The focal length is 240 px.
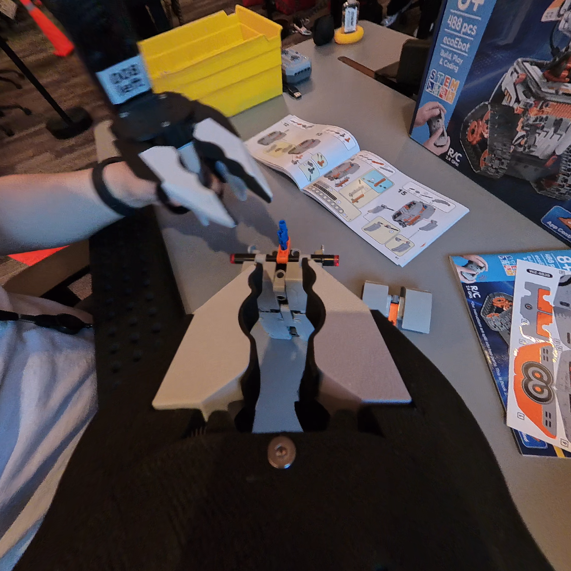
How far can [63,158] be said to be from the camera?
6.505 feet

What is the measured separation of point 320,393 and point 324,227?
0.909 feet

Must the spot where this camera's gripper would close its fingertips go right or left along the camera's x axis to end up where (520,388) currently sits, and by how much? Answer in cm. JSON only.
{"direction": "right", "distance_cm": 20.1}

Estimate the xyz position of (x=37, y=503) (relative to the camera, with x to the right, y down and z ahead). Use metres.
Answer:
(-0.235, 0.207, 0.227)

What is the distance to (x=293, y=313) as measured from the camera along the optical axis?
0.622ft

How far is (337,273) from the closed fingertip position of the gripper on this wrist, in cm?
14.7

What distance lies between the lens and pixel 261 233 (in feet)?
1.094

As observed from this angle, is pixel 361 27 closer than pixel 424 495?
No

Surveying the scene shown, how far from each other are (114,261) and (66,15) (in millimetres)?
236

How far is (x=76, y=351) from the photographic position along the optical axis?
0.273 meters

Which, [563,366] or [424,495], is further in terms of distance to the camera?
[563,366]

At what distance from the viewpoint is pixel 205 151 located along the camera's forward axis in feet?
0.698

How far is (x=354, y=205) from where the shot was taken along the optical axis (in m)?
0.327

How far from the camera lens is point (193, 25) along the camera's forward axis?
0.511 meters

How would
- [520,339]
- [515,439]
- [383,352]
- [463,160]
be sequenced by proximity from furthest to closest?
[463,160] > [520,339] > [515,439] > [383,352]

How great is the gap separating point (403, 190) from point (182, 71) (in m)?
0.414

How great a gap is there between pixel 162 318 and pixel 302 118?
44.1cm

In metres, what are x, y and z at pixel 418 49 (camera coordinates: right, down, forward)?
(0.229, -0.407, 0.413)

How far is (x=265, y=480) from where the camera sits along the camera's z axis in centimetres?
4.6

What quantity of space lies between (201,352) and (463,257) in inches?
11.76

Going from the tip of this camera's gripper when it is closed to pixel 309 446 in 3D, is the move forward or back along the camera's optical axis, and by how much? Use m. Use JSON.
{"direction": "back", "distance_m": 0.102}

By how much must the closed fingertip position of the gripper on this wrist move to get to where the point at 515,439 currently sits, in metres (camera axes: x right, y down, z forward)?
(0.183, 0.134, 0.036)

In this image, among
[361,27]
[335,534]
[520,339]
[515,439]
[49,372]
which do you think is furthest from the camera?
[361,27]

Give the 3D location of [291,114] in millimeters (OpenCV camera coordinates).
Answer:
(11, -336, 470)

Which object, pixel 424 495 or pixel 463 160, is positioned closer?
pixel 424 495

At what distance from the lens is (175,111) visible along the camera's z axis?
0.214m

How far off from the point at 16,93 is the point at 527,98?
4.783 m
